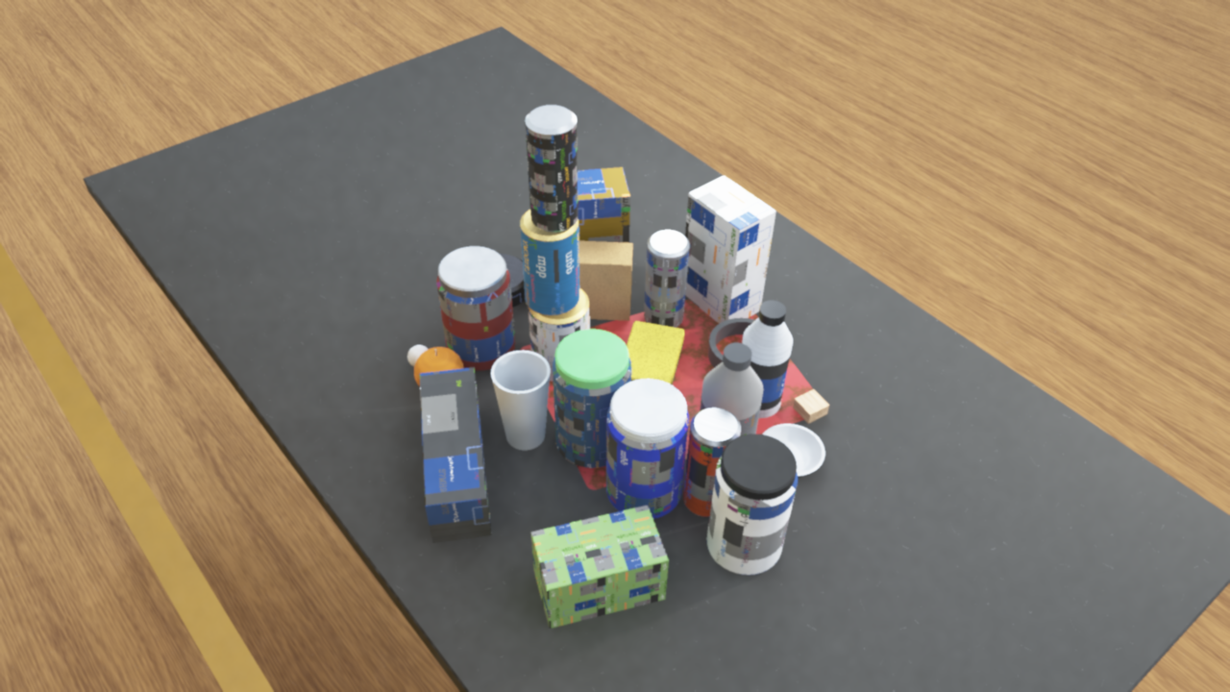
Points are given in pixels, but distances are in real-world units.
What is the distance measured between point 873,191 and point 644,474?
215.4cm

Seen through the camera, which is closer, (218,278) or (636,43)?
(218,278)

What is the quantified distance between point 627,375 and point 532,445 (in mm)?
167

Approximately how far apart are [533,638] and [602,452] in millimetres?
228

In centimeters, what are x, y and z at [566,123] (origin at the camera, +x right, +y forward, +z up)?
(-5.0, 103.0, 22.8)

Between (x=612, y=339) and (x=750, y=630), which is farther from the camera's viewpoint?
(x=612, y=339)

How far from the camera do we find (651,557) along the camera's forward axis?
100.6 cm

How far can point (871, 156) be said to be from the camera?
3.128m

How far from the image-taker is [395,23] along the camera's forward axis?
3.682 m

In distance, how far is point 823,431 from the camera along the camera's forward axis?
1.223 m

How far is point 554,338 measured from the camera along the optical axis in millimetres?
1213

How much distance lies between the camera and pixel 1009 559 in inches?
43.23

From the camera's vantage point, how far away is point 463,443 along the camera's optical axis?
1.113 meters

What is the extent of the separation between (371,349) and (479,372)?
0.149 m

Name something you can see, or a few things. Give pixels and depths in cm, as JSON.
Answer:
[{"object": "box", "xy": [727, 249], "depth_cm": 126.0}, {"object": "can", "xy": [706, 456], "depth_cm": 105.1}]

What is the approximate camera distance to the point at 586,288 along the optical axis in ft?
4.318

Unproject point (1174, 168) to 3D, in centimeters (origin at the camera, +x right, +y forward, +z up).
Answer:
(172.4, 310.2, 54.6)

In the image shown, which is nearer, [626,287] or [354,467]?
[354,467]
